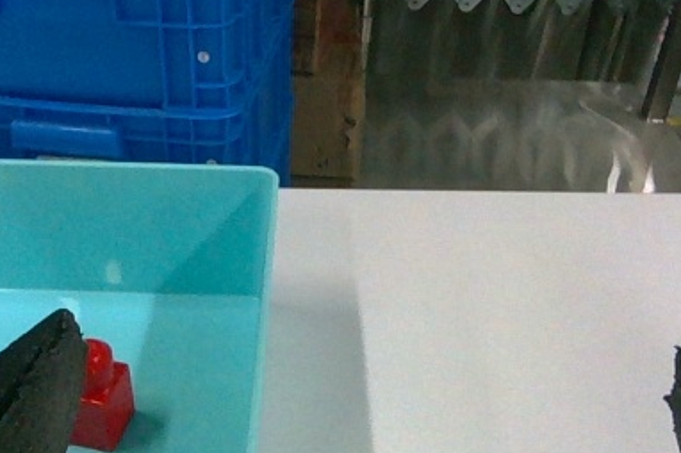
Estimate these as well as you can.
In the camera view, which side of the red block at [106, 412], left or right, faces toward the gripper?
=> Right
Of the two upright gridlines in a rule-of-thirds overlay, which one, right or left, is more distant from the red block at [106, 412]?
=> Right
